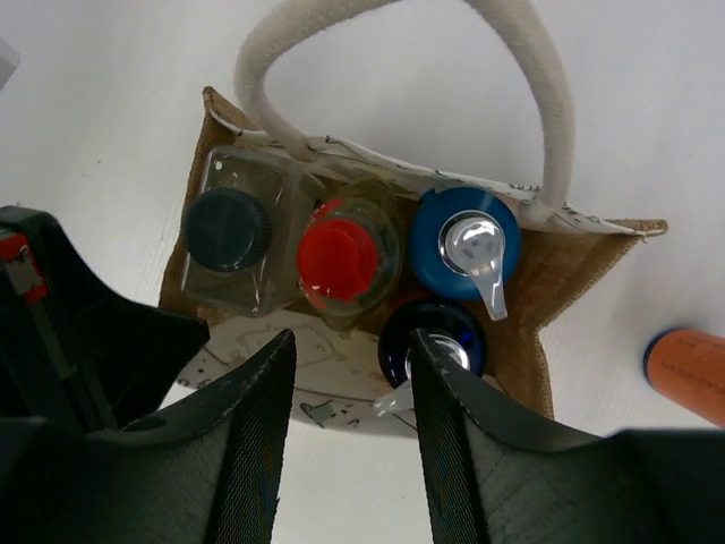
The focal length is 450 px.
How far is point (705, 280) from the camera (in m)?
0.336
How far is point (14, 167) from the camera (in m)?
0.375
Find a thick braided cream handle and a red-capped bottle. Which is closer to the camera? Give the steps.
Thick braided cream handle: pixel (292, 22), depth ≈ 10.6 cm
Red-capped bottle: pixel (351, 246), depth ≈ 15.3 cm
Comparison: 10.6 < 15.3
Answer: thick braided cream handle
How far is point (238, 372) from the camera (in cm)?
10.5
